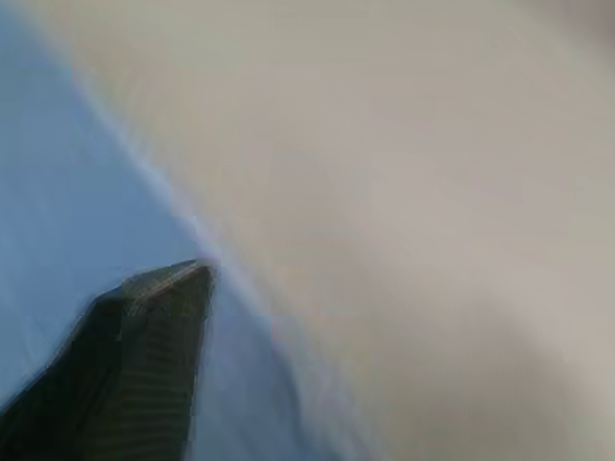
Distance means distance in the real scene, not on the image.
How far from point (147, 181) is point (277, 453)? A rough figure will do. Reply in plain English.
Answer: Point (277, 453) and point (147, 181) are 8 centimetres apart.
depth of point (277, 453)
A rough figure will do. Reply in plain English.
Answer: Point (277, 453) sits 13 centimetres from the camera.
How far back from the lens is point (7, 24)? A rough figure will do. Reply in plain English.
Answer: The depth at point (7, 24) is 21 centimetres.
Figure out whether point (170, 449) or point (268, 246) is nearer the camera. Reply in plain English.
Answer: Between point (268, 246) and point (170, 449), the one more in the foreground is point (170, 449).
